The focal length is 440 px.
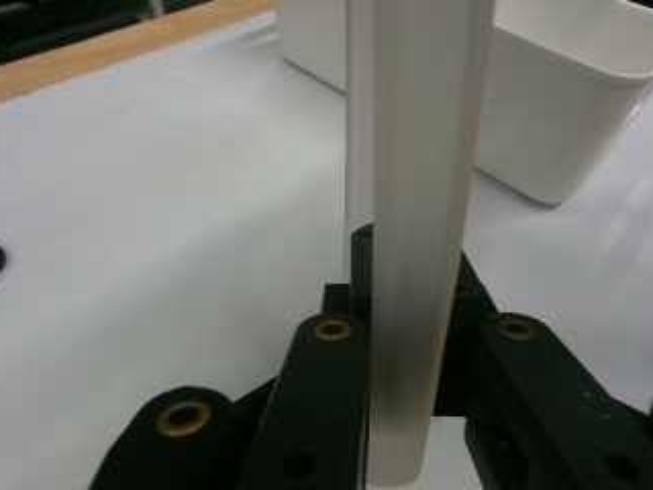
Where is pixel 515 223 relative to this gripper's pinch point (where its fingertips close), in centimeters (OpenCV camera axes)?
(9.9, -2.1, 15.2)

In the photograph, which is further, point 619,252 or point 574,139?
point 619,252

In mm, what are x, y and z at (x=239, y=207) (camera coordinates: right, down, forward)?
(-51, -23, 269)

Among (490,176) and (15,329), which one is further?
(490,176)

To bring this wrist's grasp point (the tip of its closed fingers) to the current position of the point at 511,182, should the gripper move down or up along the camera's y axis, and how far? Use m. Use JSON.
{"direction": "up", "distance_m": 0.047}

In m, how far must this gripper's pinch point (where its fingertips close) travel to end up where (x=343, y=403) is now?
0.06

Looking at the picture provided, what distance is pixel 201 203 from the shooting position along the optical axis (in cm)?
27.1

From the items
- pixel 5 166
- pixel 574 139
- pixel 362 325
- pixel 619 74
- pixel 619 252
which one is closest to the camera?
pixel 362 325

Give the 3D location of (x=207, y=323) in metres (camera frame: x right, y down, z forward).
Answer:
(-0.057, 0.038, 0.218)

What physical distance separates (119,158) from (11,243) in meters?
0.08

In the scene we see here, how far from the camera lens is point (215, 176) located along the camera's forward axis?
28.7 cm

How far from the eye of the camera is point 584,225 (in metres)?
0.26

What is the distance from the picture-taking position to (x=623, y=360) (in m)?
0.21

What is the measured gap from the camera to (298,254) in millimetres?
247

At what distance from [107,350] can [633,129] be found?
1.280 ft

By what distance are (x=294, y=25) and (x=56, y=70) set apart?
22.1 centimetres

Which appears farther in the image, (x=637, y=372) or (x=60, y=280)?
(x=60, y=280)

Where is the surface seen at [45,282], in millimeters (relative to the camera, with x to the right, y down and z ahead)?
(-141, 19, 232)

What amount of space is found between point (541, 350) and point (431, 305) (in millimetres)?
19

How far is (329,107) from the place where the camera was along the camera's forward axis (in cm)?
34.0

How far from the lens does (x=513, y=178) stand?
10.71 inches

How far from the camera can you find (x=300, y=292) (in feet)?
0.76

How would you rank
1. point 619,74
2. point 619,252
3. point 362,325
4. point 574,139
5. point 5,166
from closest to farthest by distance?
point 362,325 → point 619,74 → point 574,139 → point 619,252 → point 5,166

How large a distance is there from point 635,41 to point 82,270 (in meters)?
0.36

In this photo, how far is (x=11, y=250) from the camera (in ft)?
0.81

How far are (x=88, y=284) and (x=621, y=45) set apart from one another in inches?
14.05

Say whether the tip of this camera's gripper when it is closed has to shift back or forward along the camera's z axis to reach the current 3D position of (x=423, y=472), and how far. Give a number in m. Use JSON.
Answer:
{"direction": "forward", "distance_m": 0.062}
